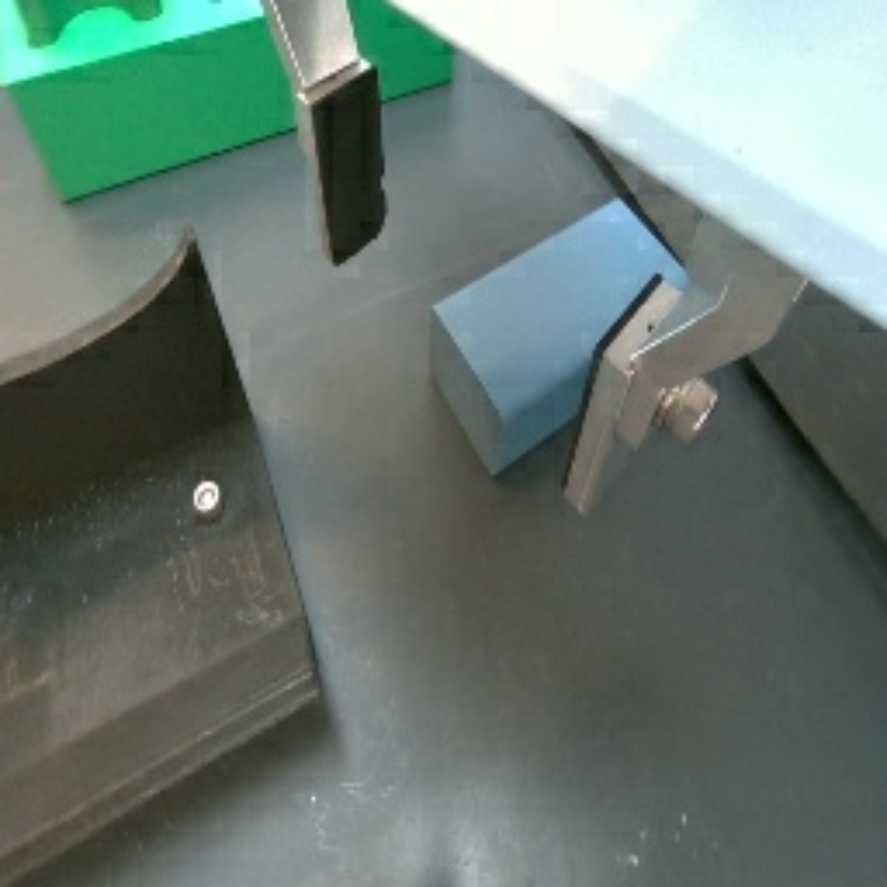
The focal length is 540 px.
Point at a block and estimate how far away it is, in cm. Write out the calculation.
Location: (514, 348)
Edges: (449, 400), (668, 254)
Size in the image = sqrt((668 - 449)**2 + (400 - 254)**2) = 263 px
Physical size ~ 10.4 cm
Depth = focal length * physical size / size in the image = 540 * 10.4 / 263 = 21.4 cm
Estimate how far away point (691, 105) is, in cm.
6.2
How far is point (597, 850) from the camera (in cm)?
16.5
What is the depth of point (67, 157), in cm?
26.9
